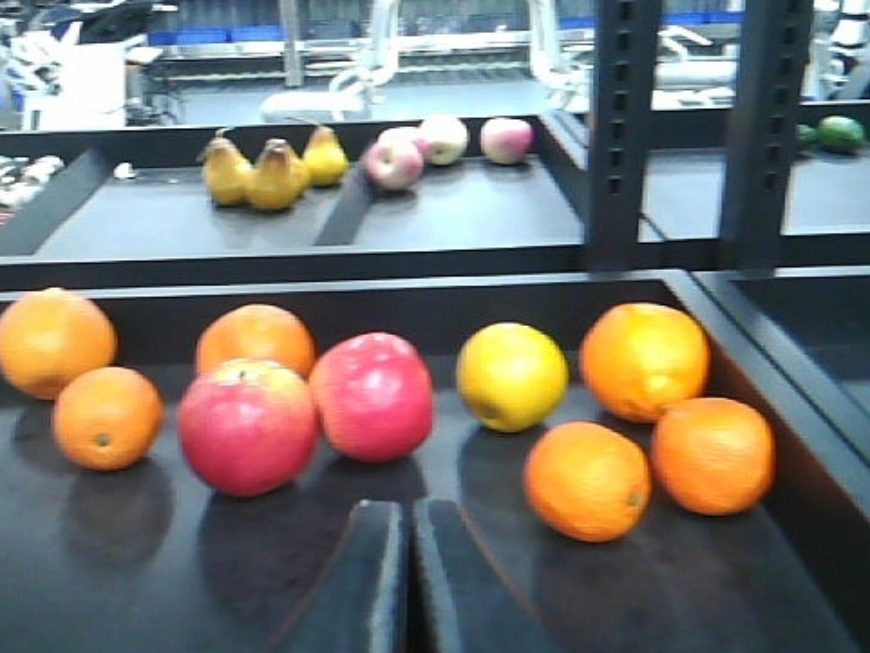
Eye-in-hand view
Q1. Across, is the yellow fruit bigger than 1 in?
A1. yes

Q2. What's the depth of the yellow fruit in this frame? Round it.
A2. approximately 26 in

